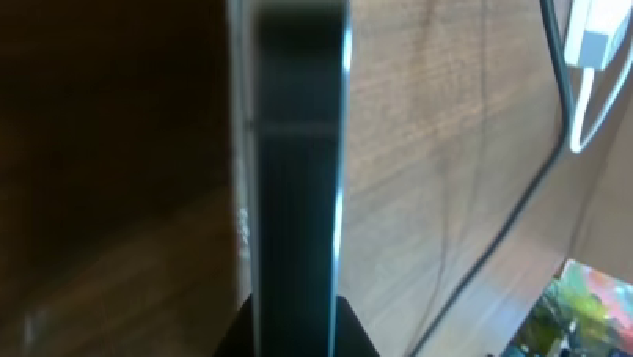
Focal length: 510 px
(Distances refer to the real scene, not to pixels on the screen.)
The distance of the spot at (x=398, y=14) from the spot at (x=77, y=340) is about 126 mm.
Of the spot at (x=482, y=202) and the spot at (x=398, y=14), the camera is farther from the spot at (x=482, y=202).
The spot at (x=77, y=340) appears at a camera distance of 105 mm.
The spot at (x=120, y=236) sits 102 mm from the camera.
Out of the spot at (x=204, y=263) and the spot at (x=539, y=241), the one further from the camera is the spot at (x=539, y=241).
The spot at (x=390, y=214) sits 215 mm from the camera.
